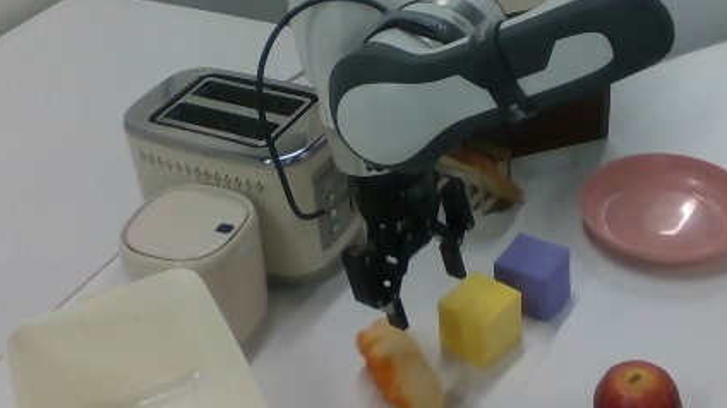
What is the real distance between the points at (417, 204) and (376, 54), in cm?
21.9
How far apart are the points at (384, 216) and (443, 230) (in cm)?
8.2
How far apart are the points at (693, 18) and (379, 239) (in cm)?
38.0
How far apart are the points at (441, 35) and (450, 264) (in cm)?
32.9
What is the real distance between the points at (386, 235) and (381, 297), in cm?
5.7
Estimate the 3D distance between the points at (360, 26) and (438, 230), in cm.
23.7
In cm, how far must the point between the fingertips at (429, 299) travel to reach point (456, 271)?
3.9
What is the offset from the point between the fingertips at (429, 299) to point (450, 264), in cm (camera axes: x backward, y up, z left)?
-1.7, 3.1, -2.1
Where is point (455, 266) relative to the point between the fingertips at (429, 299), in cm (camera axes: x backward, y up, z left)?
-1.2, 3.0, -2.6
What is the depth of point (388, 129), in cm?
73.2
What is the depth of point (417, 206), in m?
0.915
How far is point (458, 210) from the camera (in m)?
0.995
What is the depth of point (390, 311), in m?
0.961
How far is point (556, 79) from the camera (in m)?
0.679
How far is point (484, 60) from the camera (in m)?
0.690
